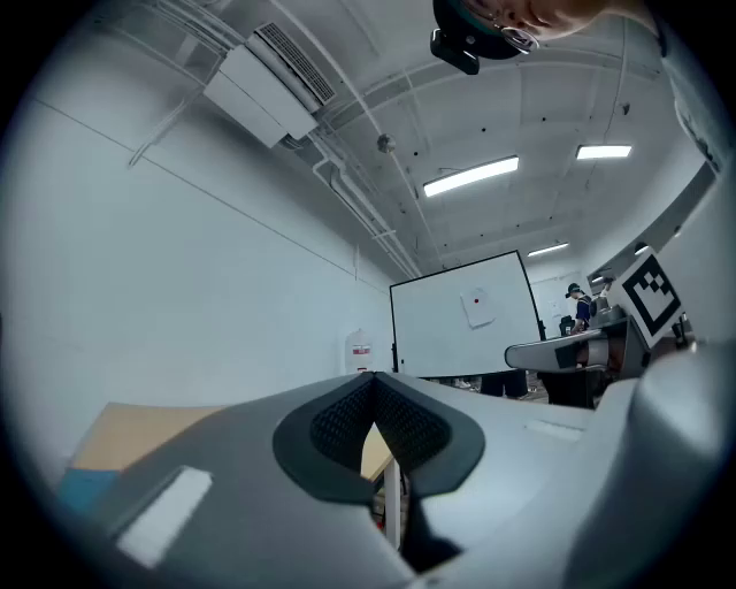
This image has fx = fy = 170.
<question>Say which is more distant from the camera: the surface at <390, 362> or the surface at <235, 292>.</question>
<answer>In this photo, of the surface at <390, 362> and the surface at <235, 292>, the more distant one is the surface at <390, 362>.</answer>
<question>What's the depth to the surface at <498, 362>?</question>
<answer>In this image, the depth of the surface at <498, 362> is roughly 96.5cm.</answer>
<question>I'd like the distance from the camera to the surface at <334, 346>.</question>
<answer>The photo places the surface at <334, 346> at a depth of 171.0cm.</answer>
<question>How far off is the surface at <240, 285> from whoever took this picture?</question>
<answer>From the viewpoint of this photo, the surface at <240, 285> is 101.7cm away.</answer>
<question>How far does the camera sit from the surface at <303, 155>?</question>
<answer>The scene depth at the surface at <303, 155> is 159.7cm.</answer>
